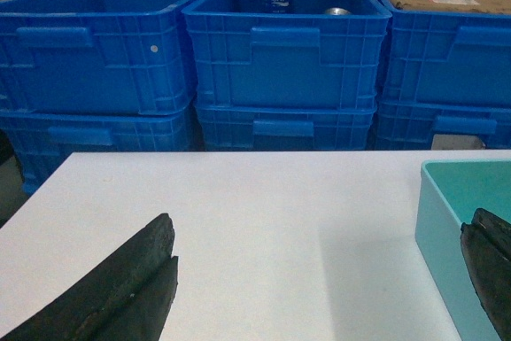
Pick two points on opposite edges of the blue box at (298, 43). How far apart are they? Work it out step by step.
Real size: about 28.8 cm
Edges: (193, 43), (380, 43)
Size in the image = 380 - 193 = 187 px
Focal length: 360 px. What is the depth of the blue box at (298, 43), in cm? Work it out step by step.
Depth = focal length * real size / size in the image = 360 * 28.8 / 187 = 55.4 cm
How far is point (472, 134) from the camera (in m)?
0.650
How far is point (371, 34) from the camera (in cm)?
54.1
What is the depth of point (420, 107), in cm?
63.7
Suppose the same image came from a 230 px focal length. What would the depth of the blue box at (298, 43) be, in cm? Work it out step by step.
Depth = focal length * real size / size in the image = 230 * 28.8 / 187 = 35.4 cm
